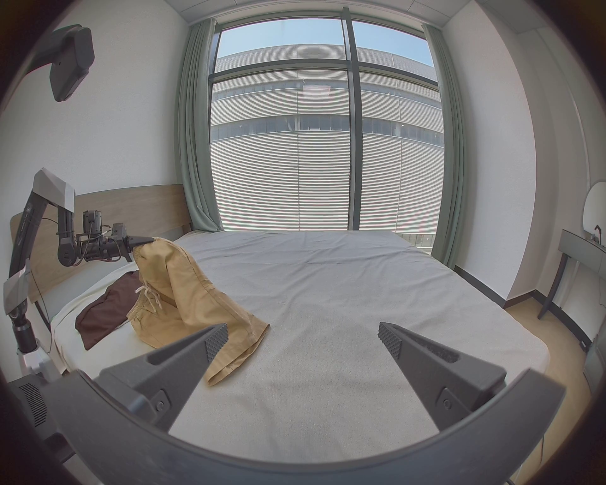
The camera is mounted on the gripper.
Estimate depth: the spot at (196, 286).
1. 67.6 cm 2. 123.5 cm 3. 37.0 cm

3

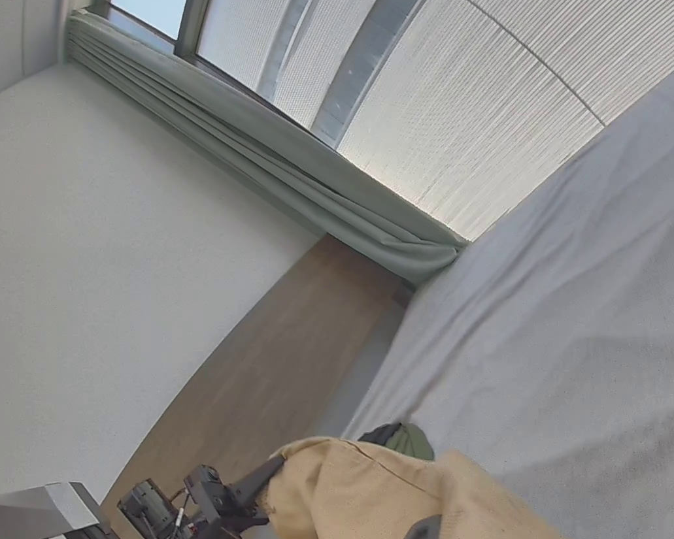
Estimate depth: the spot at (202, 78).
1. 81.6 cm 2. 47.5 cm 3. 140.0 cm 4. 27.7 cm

3

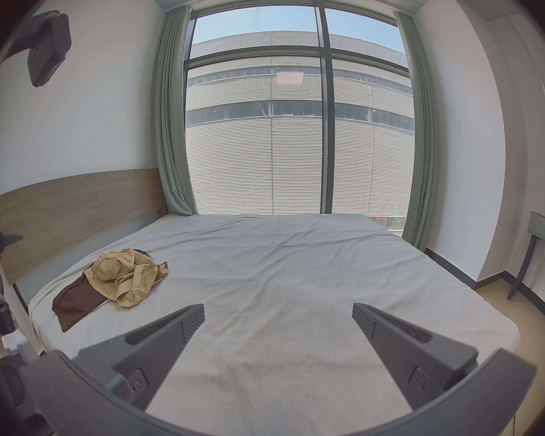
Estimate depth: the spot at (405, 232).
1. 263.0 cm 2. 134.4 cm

2

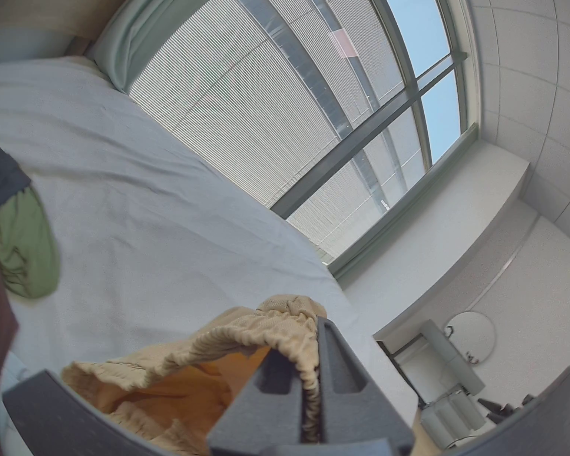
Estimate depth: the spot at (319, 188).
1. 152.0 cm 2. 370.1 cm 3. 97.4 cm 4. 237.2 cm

1

